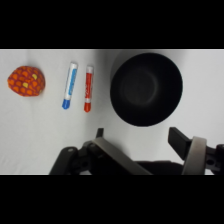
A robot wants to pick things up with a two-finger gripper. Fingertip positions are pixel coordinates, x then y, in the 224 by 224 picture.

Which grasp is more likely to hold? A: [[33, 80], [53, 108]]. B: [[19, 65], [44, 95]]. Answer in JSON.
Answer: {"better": "B", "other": "finger_hits_object"}

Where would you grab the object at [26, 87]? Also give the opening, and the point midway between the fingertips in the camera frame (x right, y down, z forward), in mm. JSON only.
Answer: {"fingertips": [[22, 61], [34, 100]], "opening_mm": 90, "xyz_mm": [-201, -76, 291]}

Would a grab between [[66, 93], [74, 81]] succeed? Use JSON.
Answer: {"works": false, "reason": "too_narrow"}

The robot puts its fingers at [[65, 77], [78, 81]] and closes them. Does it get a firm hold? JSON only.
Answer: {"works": true}

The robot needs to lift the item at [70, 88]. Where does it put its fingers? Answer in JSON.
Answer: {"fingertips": [[62, 85], [77, 89]]}

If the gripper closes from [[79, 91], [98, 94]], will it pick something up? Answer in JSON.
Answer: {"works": true}

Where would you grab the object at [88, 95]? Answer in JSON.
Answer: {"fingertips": [[81, 89], [96, 91]]}

